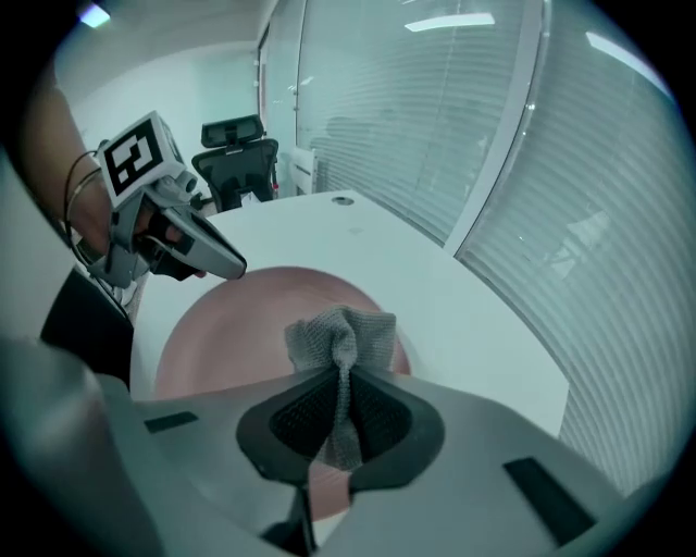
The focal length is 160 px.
the cloth at <343, 336> z-depth (centimetres) ... 11.1
point <263, 196> camera distance (centimetres) ... 89.8
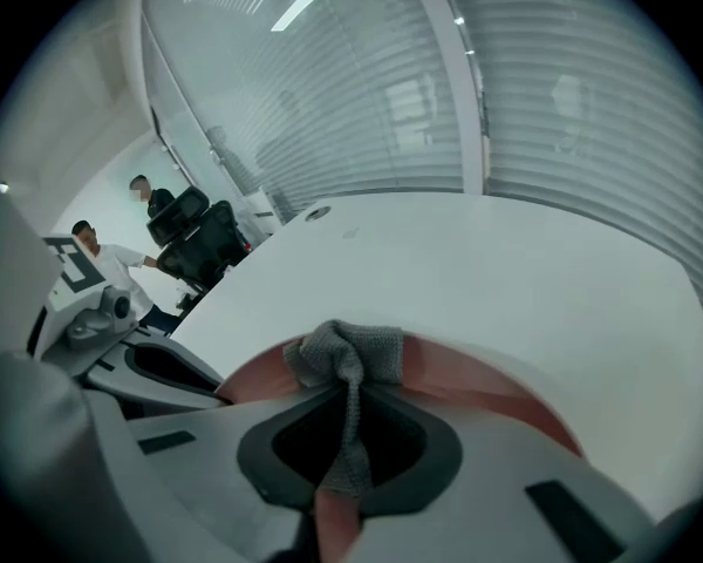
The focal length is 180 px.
the bunched grey knitted cloth at <342, 339> z-depth (centimetres) ... 11.0
point <352, 153> camera distance (centimetres) ... 35.5
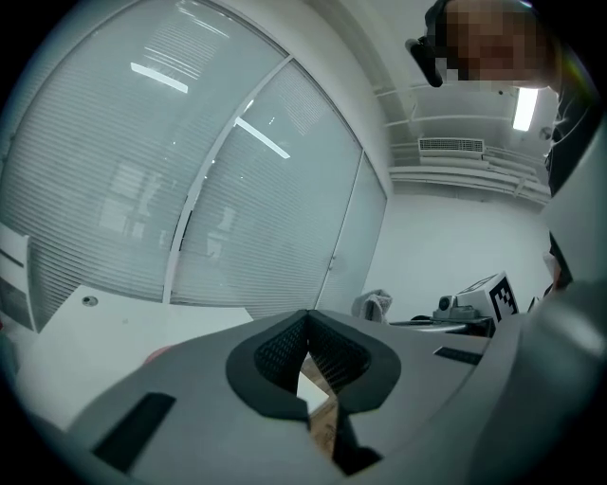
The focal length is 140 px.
the cloth at <373, 304> z-depth (centimetres) ... 12.6
point <251, 198> camera distance (centimetres) ... 67.3
